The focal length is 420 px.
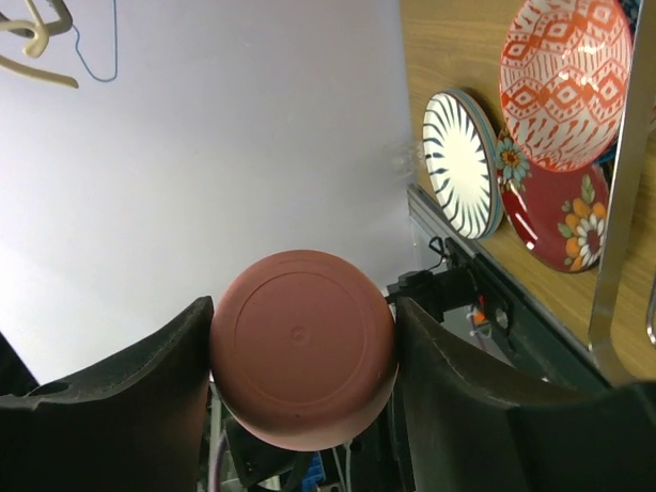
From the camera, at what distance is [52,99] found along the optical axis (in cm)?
67.2

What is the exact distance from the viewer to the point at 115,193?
0.768 m

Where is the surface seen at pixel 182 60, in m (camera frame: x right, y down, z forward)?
(-0.240, -0.306, 0.687)

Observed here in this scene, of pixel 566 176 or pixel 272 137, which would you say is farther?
pixel 272 137

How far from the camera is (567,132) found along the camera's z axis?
1.010 feet

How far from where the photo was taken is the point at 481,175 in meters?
0.517

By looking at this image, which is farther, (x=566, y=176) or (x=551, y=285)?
(x=551, y=285)

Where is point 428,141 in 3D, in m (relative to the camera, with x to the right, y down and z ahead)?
(0.154, -0.160, 0.643)

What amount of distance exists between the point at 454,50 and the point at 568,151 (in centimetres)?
30.2

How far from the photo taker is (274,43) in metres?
0.703

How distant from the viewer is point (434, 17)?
56.3 cm

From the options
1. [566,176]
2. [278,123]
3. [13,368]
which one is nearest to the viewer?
[566,176]

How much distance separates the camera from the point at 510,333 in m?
0.603

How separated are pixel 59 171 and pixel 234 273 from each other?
0.376m

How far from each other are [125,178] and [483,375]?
802 mm

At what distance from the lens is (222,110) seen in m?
0.739

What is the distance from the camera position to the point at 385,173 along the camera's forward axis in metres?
0.867

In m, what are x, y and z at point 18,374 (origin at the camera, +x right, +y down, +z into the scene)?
(-1.809, 0.750, 2.406)

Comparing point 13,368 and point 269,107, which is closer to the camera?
point 269,107

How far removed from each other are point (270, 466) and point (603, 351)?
24.6cm

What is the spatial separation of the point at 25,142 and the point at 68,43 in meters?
0.183

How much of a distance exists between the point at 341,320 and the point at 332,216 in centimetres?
77.7

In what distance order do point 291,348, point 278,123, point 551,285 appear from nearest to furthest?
point 291,348
point 551,285
point 278,123
